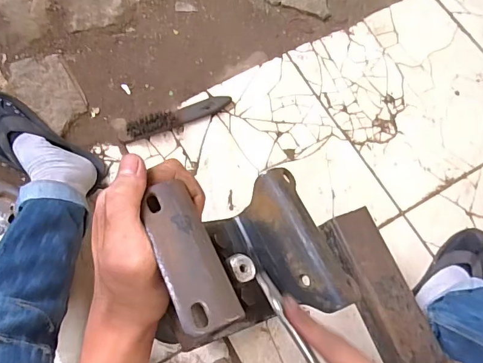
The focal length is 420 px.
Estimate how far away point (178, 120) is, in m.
0.810
